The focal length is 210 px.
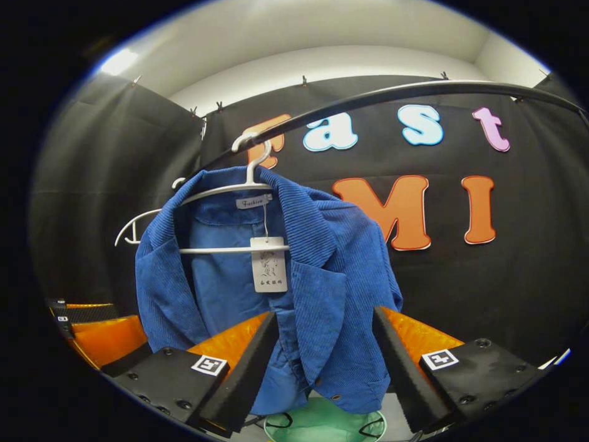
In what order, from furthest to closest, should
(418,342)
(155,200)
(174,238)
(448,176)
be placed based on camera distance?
1. (155,200)
2. (448,176)
3. (174,238)
4. (418,342)

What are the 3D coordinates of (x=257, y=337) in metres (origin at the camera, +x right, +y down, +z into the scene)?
(-0.025, 0.081, 0.102)

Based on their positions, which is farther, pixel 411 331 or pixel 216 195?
pixel 216 195

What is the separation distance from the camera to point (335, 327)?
0.239 m

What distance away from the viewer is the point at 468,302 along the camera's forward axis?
52.5 centimetres

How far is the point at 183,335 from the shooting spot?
0.749ft

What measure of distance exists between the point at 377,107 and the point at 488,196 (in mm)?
649

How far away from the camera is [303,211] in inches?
10.24

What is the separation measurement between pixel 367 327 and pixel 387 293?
0.076 m

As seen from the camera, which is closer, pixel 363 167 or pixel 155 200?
pixel 363 167

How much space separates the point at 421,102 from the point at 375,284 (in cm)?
92.2

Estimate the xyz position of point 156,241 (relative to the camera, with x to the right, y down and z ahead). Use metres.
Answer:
(-0.191, 0.030, 0.225)

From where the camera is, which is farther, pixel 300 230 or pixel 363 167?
pixel 363 167

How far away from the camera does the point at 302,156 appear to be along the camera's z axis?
0.843m

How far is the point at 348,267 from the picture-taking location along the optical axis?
0.953 feet

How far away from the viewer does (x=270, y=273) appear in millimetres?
296

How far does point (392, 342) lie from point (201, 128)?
1.308 metres

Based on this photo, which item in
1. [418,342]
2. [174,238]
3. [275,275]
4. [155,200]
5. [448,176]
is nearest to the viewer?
[418,342]

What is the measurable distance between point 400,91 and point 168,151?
3.900ft

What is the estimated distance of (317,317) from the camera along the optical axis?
24.4cm

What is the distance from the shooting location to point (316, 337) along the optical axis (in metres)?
0.238

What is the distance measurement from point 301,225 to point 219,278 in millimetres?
171

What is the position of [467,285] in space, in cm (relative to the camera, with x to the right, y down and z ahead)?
(69.0, 30.0, 53.8)
